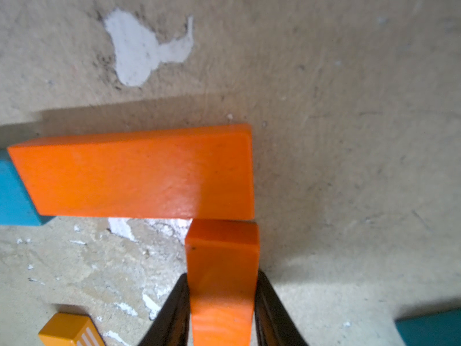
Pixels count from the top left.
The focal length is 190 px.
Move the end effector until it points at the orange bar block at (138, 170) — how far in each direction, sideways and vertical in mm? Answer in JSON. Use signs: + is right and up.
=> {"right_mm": -28, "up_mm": 59}
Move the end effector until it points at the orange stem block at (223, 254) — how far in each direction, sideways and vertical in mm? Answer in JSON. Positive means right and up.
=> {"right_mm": 0, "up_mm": 28}
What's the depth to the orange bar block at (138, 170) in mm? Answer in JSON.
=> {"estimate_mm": 65}
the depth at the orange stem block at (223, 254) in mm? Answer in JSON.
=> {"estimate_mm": 75}
